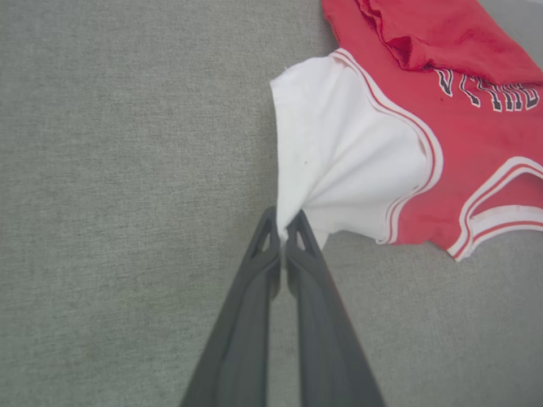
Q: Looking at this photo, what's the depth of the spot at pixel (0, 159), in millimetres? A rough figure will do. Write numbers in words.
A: One hundred seventy-three millimetres.
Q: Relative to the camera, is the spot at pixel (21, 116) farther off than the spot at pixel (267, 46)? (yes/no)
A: No.
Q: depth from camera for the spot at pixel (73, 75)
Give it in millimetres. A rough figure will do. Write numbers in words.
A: One hundred ninety-four millimetres.
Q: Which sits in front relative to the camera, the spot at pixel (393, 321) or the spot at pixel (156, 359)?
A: The spot at pixel (156, 359).
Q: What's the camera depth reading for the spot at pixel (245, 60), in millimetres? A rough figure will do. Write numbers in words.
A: Two hundred nineteen millimetres.
